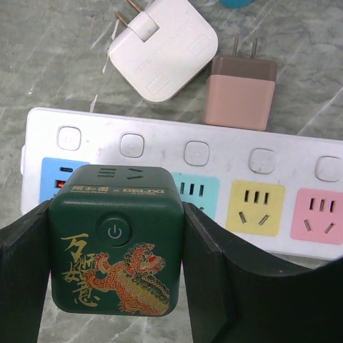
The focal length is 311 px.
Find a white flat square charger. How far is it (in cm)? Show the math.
Pixel: (163, 47)
Endpoints: (135, 17), (192, 79)
Size in the image = √((192 − 135)² + (79 − 17)²) = 84 px
Actual size ≈ 5.7 cm
Distance = focal length × actual size ÷ size in the image = 311 × 5.7 ÷ 84 = 21.1 cm
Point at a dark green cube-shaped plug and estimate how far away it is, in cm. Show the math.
Pixel: (116, 250)
Endpoints: (49, 238), (183, 242)
Size in the image = √((183 − 49)² + (242 − 238)²) = 134 px
Actual size ≈ 5.4 cm
Distance = focal length × actual size ÷ size in the image = 311 × 5.4 ÷ 134 = 12.5 cm
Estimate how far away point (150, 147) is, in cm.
20.2
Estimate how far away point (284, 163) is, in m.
0.197
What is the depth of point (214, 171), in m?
0.201
